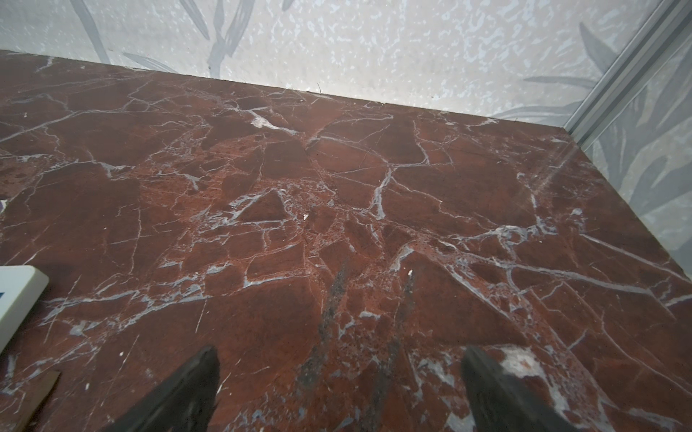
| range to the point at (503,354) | 0.164 m |
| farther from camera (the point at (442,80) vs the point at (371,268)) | the point at (442,80) |
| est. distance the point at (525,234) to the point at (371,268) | 0.157 m |
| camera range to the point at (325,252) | 0.205 m |
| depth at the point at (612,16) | 0.306 m |
